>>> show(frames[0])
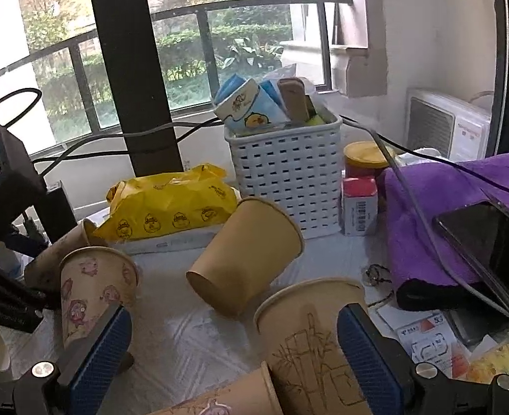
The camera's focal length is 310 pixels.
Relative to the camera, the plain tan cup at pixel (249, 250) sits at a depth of 0.226 m.
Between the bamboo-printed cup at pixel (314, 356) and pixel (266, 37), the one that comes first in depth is the bamboo-printed cup at pixel (314, 356).
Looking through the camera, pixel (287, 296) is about 0.164 m away.
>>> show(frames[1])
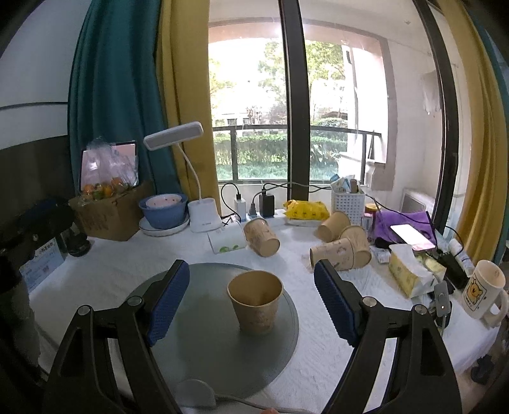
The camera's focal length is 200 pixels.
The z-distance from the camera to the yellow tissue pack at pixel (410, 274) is 0.252 m.
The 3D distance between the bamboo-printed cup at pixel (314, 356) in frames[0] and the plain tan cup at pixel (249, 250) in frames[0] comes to 0.104 m.
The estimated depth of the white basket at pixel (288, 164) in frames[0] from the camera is 0.262 m.
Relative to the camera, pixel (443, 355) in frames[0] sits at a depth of 0.166 m.
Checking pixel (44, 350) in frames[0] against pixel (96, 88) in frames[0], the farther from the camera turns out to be pixel (96, 88) in frames[0].
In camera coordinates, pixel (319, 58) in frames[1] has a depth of 1.621 m.
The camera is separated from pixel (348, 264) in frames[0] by 0.260 m.
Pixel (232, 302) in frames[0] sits 0.214 m from the camera.
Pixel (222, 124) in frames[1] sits 1.879 m from the camera.
